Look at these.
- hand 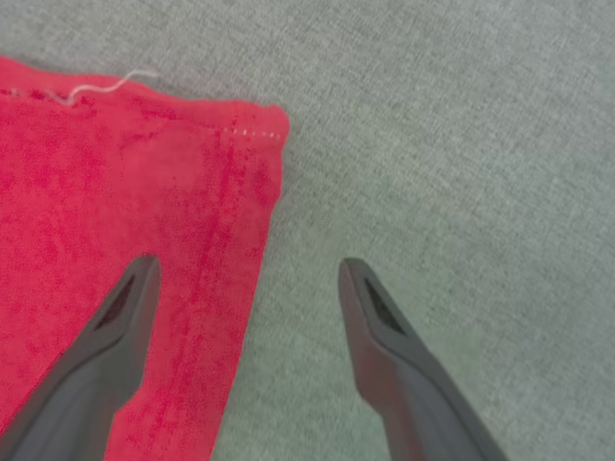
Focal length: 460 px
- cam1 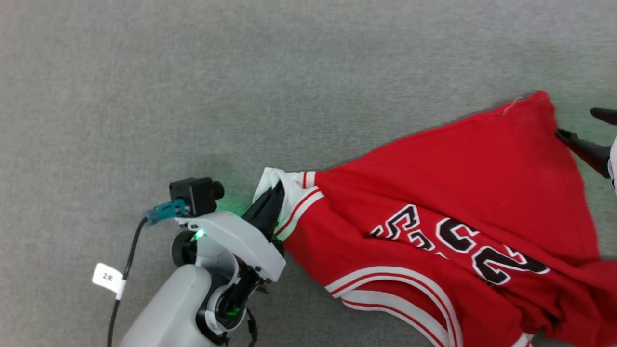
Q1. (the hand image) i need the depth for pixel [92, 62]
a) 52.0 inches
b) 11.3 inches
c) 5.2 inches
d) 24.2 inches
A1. c)

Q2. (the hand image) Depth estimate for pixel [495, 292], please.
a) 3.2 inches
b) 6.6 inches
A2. b)

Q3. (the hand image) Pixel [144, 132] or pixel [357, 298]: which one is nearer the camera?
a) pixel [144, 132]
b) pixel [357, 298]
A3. b)

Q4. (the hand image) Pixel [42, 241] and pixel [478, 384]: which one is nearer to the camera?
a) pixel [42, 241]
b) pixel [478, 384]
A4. a)

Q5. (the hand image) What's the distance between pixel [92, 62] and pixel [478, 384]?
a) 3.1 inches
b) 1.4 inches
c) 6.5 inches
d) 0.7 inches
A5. c)

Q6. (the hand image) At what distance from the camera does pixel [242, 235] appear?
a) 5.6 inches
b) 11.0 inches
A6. a)

